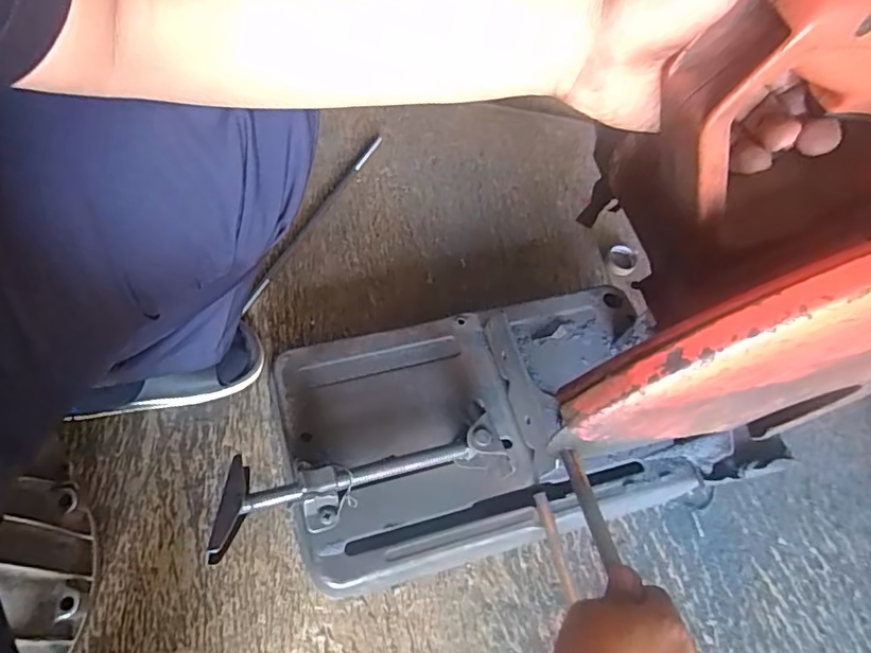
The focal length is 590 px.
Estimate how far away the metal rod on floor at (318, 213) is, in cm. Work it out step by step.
Edges: (378, 134), (242, 308)
Real size ~ 30.5 cm
Size in the image = sqrt((378 - 242)**2 + (308 - 134)**2) = 221 px
Distance from the camera = focal length * real size / size in the image = 590 * 30.5 / 221 = 81.4 cm
